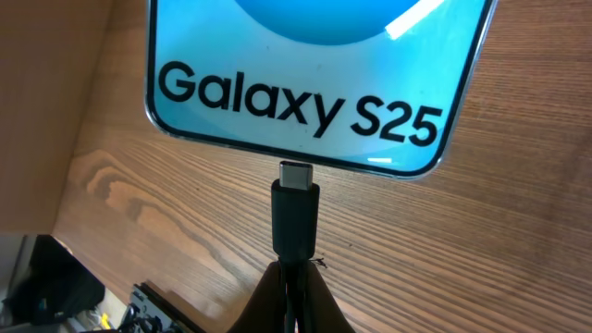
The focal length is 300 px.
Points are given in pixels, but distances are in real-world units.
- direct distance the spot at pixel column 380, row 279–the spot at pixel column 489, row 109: 8 inches
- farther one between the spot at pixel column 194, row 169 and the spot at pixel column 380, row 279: the spot at pixel column 194, row 169
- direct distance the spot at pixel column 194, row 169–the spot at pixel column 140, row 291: 8 inches
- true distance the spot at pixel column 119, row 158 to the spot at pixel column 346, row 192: 19 inches
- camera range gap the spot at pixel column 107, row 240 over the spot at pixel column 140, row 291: 4 inches
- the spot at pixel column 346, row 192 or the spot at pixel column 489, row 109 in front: the spot at pixel column 489, row 109
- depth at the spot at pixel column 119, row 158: 24 inches
